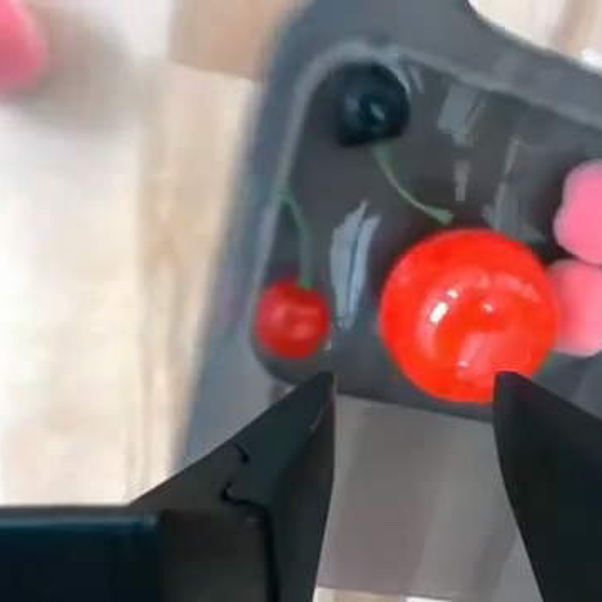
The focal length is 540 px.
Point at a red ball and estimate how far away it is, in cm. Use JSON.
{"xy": [469, 310], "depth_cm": 15.7}
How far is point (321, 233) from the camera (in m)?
0.19
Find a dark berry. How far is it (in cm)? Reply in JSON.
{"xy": [373, 99], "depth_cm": 15.3}
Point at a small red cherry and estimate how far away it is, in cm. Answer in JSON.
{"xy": [291, 308], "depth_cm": 17.3}
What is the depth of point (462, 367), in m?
0.16
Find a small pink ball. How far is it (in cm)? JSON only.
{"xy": [592, 300], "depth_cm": 17.7}
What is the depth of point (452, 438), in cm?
22.8
